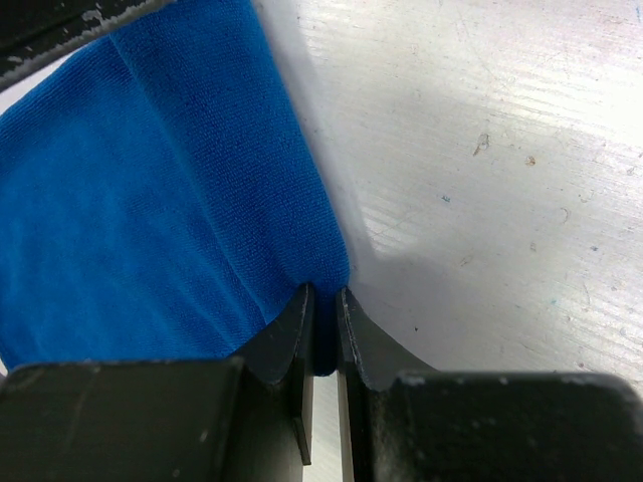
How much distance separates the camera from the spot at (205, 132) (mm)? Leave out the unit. 148
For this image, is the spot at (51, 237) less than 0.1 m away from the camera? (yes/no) No.
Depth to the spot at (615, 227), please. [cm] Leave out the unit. 11.3
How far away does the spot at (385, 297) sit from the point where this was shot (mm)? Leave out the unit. 149
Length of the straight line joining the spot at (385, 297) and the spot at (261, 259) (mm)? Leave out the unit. 50
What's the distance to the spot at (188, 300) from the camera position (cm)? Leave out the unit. 18.9
